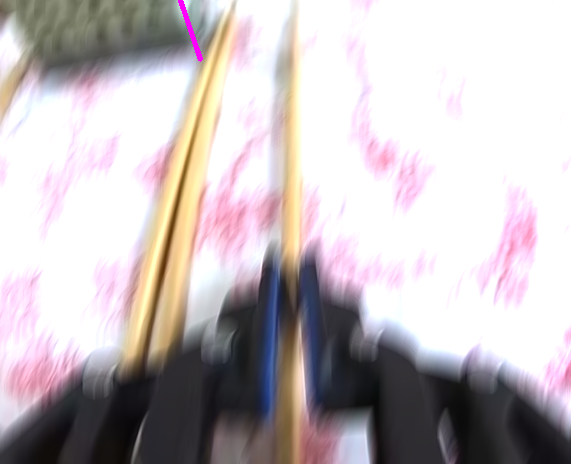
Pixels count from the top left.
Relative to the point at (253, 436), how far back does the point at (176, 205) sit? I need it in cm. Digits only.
4.3
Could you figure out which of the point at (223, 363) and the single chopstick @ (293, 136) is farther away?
single chopstick @ (293, 136)
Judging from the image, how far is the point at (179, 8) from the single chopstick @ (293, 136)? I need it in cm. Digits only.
10.9
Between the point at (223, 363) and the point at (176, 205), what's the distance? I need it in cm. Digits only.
8.9
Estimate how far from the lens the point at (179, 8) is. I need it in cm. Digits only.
18.5
